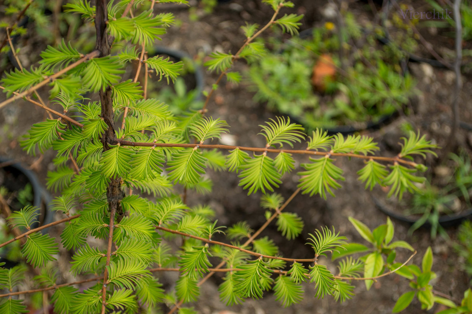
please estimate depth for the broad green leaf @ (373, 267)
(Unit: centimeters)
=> It's roughly 47.6 cm from the lens.
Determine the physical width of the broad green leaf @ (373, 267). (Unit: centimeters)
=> The broad green leaf @ (373, 267): about 2.0 cm.
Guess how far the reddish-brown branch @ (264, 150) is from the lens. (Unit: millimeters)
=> Roughly 373 mm.
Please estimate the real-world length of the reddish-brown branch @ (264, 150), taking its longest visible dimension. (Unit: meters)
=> It's about 0.273 m long.
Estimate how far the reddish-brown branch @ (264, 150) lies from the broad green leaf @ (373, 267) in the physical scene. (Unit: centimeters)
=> That's roughly 21.1 cm.
